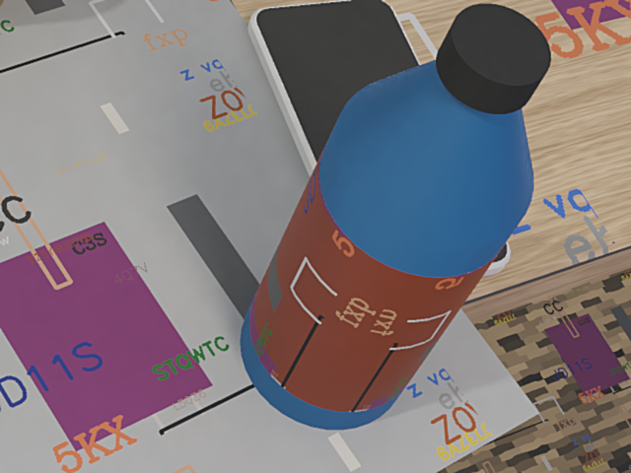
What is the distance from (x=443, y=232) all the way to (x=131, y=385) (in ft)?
0.482

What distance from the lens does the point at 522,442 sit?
1548 millimetres

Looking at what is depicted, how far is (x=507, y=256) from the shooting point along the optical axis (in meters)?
0.595

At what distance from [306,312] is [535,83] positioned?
12.3 cm

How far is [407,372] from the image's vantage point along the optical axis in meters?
0.515

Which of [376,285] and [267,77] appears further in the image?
[267,77]

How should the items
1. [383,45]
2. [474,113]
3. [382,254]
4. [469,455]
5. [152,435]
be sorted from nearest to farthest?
1. [474,113]
2. [382,254]
3. [152,435]
4. [383,45]
5. [469,455]

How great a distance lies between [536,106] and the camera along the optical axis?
25.90 inches

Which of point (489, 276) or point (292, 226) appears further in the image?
point (489, 276)

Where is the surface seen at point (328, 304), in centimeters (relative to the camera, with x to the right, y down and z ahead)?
(0.4, 2.2, 47.7)

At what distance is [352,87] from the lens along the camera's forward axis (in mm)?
622

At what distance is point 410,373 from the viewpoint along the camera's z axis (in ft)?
1.703

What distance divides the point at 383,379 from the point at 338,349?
26 millimetres

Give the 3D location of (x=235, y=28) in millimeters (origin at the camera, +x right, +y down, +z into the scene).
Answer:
(-35, -90, 633)

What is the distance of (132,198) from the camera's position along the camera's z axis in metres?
0.569

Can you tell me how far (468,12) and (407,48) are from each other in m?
0.229

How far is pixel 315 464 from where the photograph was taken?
0.527 meters
